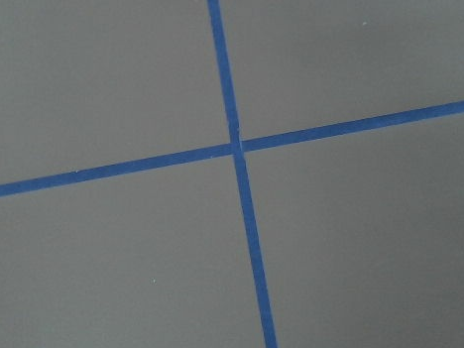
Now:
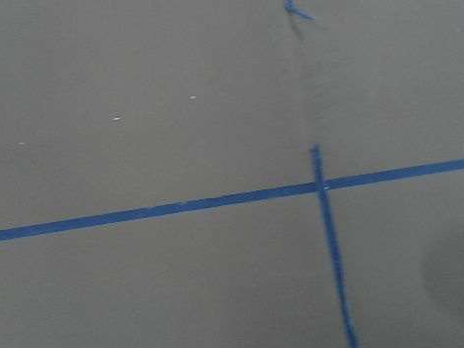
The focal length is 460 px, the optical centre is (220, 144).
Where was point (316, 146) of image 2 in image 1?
out of view
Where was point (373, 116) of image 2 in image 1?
out of view
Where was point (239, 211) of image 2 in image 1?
out of view
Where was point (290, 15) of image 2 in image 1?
out of view
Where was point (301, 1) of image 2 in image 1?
out of view
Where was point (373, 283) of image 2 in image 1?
out of view
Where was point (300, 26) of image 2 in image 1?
out of view
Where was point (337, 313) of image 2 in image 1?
out of view
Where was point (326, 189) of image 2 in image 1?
out of view
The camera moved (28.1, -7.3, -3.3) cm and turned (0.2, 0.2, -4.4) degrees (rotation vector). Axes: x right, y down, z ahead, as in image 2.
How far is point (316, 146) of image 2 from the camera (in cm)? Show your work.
Match in image 1: out of view, so can't triangulate
Estimated depth ≈ 45.1 cm
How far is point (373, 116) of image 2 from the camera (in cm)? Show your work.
Match in image 1: out of view, so can't triangulate
Estimated depth ≈ 45.2 cm
